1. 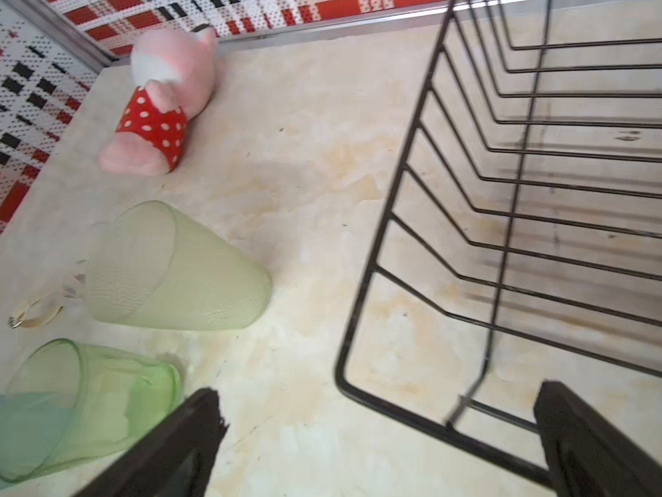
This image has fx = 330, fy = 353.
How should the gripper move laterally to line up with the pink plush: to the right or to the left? left
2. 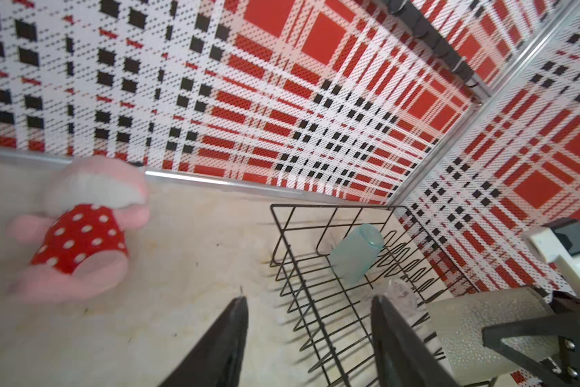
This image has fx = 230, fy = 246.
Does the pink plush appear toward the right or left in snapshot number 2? left
